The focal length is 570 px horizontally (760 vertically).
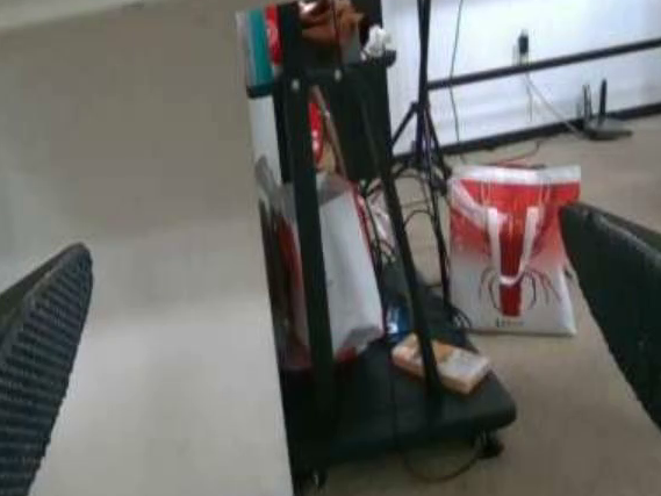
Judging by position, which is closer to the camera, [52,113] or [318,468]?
[52,113]

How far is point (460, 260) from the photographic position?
145.7 centimetres

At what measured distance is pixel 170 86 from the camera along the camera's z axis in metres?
0.810

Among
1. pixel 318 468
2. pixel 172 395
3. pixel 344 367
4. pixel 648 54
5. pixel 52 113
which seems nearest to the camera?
pixel 52 113

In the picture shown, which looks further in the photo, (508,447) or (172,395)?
(508,447)

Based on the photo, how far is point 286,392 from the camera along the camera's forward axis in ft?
3.970

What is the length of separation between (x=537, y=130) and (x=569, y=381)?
6.837 feet

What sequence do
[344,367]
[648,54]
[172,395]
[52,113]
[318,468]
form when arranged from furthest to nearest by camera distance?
[648,54] → [344,367] → [318,468] → [172,395] → [52,113]

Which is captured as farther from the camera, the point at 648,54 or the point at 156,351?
the point at 648,54

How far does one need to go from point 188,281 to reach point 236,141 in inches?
7.25

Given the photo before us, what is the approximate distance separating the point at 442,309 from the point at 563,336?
0.300 m

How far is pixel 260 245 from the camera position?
0.883 meters

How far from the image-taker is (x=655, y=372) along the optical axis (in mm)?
105

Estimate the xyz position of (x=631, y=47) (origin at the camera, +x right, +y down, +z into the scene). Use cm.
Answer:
(147.3, -74.5, 287.1)

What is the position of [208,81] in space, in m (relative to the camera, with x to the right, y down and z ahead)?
(-0.180, -0.184, 0.817)

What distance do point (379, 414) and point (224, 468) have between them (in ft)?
1.019

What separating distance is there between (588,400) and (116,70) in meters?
1.030

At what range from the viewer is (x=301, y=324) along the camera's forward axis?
1219 mm

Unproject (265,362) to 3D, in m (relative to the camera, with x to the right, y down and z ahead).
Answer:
(-0.107, 0.141, 0.932)

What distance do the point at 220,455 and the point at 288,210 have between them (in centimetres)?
38.8

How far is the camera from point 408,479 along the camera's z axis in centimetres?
109.0

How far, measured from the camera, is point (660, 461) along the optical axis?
1.061 metres

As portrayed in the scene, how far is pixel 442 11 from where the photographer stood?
292.1cm
